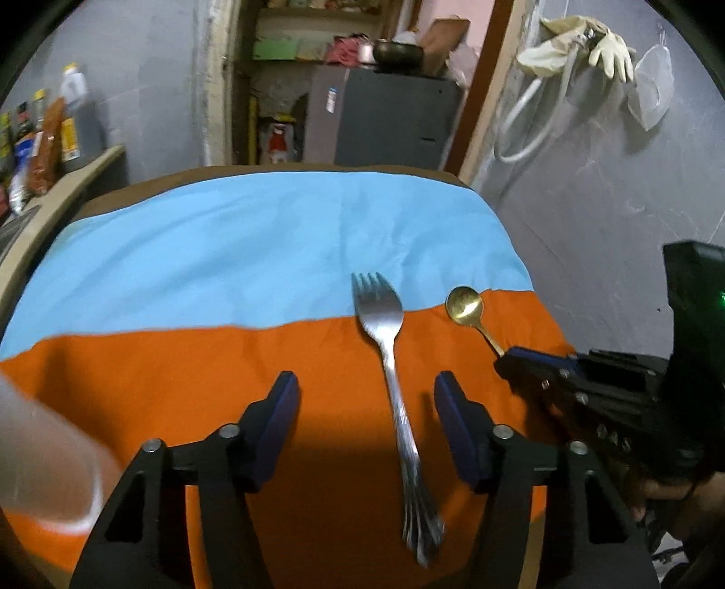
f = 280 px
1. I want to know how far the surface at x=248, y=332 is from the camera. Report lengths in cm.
Approximately 14.6 cm.
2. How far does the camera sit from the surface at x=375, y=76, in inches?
It's roughly 27.9 in from the lens.
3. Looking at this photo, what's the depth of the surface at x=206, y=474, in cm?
The surface at x=206, y=474 sits about 5.6 cm away.
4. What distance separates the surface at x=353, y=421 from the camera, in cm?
It's about 12.6 cm away.
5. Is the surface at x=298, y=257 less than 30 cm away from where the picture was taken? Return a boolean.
True
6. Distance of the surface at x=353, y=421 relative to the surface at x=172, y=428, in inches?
Best guess: 3.6 in.
